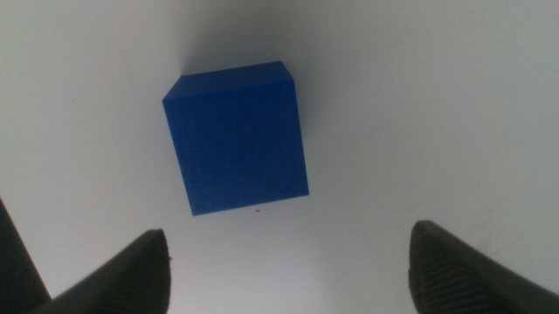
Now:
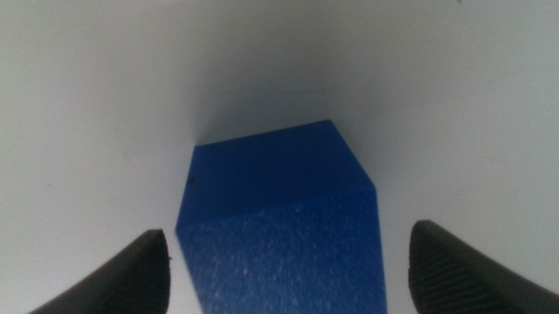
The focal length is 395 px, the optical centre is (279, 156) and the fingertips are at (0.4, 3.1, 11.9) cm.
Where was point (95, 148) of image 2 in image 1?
[109, 74]
